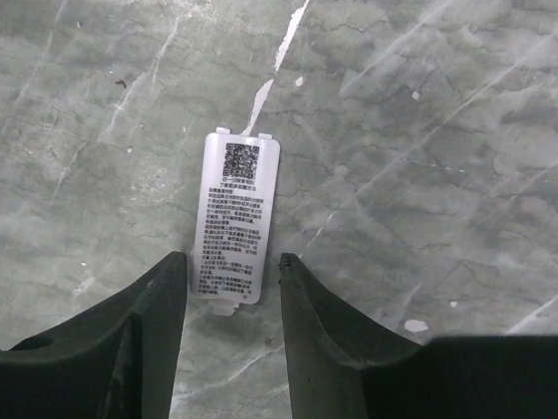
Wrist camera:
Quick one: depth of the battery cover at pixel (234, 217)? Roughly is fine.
15 cm
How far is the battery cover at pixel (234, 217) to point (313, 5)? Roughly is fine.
7 cm
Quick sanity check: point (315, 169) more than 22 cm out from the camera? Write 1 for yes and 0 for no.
0
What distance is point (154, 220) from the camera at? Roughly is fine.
15 cm
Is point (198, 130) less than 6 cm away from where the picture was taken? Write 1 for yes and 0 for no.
0
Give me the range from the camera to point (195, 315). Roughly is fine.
16 cm
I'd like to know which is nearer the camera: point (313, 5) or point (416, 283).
point (313, 5)
